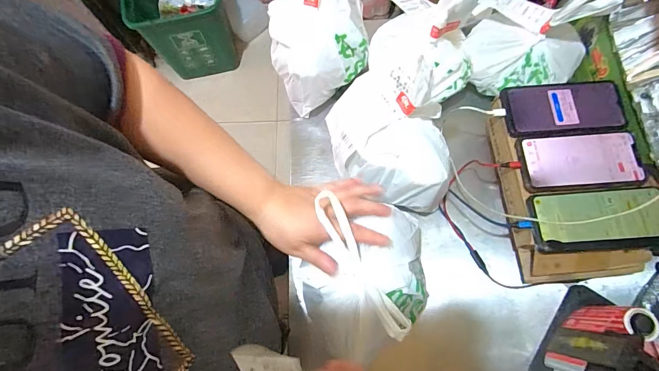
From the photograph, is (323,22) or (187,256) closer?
(187,256)

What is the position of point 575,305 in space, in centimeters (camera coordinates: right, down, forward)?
(34.9, 16.9, 50.2)

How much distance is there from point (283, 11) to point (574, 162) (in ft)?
1.568

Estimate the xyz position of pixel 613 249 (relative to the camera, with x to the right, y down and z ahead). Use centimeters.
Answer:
(35.9, 8.1, 44.8)

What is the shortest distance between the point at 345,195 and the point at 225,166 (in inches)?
5.87

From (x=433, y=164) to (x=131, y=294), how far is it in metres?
0.372

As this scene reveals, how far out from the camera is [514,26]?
1.847 feet

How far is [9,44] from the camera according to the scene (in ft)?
0.766

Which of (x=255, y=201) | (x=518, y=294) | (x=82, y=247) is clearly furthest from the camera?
(x=518, y=294)

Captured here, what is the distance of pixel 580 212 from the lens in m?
0.453

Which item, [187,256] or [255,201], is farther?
[255,201]

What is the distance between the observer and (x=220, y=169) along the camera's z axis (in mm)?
400

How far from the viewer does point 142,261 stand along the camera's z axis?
0.763 ft

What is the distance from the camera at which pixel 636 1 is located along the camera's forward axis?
545mm

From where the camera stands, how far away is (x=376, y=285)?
415 mm

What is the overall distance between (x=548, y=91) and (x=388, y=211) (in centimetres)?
29.9

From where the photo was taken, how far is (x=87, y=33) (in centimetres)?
30.7

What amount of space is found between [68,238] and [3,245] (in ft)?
0.092

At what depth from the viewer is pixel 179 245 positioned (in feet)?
0.871

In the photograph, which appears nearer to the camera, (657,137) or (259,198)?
(259,198)

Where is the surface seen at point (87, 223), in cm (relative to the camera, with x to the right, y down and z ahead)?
(-14.4, 2.3, 21.2)

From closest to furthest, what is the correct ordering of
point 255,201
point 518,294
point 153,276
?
1. point 153,276
2. point 255,201
3. point 518,294

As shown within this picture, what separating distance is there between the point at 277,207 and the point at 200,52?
125.6cm
